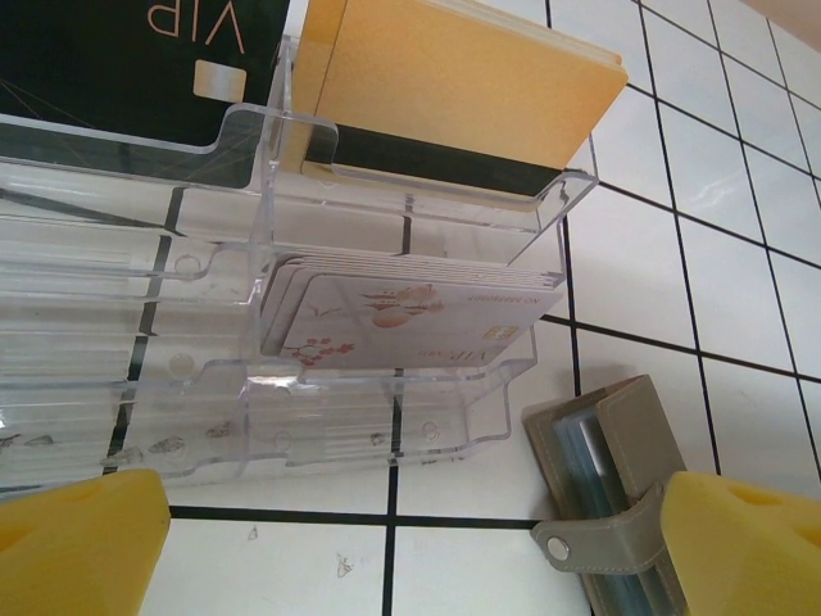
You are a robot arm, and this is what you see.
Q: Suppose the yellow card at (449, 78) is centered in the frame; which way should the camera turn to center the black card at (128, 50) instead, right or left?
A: left
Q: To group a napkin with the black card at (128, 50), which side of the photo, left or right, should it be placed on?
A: left
